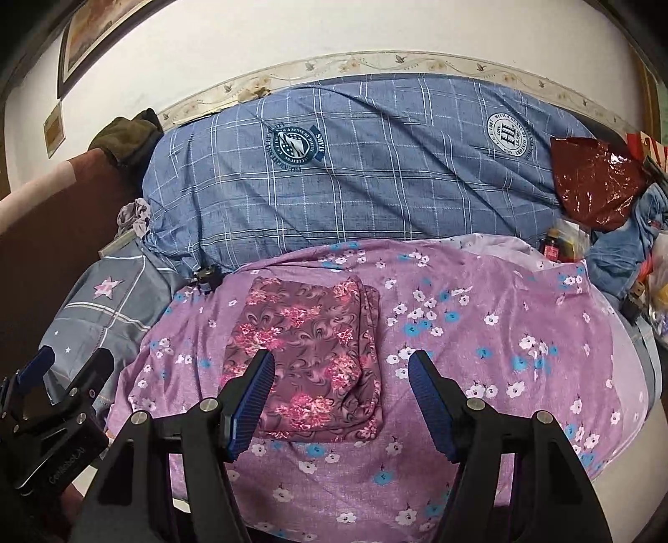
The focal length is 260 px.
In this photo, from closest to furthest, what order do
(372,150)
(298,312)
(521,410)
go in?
(521,410) < (298,312) < (372,150)

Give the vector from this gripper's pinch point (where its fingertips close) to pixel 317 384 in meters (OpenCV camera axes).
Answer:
(-0.026, 0.086, 0.167)

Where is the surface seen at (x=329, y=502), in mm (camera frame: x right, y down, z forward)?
(-10, 244, 210)

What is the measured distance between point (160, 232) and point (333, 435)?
69.2 cm

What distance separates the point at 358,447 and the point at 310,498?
0.284 feet

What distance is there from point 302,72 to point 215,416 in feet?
3.17

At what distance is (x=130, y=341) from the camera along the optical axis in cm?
40.7

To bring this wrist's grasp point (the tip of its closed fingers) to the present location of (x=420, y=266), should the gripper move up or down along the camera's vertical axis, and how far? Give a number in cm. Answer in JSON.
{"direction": "up", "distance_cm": 7.3}

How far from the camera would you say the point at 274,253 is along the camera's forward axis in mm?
605

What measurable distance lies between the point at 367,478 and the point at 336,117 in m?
0.67

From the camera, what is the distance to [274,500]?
0.22m

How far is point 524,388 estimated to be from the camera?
0.851ft

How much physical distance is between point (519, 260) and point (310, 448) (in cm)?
53.4

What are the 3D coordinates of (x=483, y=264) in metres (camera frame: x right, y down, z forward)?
(0.289, -0.040, 0.452)

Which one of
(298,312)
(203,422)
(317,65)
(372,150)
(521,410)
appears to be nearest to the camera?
(203,422)

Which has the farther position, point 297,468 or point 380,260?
point 380,260

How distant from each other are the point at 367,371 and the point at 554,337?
317 millimetres

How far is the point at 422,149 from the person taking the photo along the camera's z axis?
510 millimetres

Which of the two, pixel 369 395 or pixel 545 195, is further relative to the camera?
pixel 545 195

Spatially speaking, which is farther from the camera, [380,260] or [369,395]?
[380,260]

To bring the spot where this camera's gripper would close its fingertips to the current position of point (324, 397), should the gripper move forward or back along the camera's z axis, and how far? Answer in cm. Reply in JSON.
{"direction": "forward", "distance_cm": 15.1}

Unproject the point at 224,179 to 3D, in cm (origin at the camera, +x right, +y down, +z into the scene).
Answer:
(-28.7, -26.6, 56.7)

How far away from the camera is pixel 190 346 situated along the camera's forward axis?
0.41 m

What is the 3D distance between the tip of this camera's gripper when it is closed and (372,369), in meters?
0.20

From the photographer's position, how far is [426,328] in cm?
38.9

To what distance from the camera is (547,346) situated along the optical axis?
29.2cm

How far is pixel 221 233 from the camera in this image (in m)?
0.60
